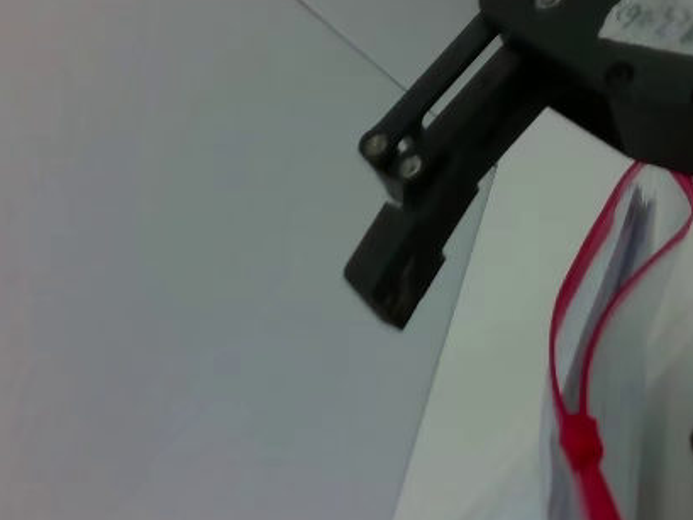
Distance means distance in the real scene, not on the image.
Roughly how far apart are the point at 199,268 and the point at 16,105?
126mm

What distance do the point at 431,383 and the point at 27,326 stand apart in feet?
0.87

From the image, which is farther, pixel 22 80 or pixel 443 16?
pixel 443 16

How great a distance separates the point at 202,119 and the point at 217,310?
0.388 ft

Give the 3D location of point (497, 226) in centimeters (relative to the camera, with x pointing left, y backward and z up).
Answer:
(-10.1, -69.6, 2.3)

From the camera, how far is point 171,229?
0.55m

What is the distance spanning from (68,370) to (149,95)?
0.17 meters

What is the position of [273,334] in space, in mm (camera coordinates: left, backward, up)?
(40, -572, -42)

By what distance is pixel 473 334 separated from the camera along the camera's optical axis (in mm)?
637

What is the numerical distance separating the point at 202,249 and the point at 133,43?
12.7 centimetres

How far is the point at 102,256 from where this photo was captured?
516 millimetres

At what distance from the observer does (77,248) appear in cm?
50.8

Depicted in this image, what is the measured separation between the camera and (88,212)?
520 millimetres

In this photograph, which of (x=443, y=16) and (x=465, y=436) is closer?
(x=465, y=436)

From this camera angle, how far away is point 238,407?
0.54 meters

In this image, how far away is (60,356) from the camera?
1.580 feet

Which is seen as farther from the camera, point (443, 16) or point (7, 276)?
point (443, 16)

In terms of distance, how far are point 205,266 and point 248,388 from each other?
0.07 metres

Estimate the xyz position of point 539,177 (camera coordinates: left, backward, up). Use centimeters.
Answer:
(-12.7, -68.6, 5.5)

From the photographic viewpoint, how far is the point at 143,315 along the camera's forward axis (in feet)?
1.71

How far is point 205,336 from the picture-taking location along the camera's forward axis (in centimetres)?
54.1
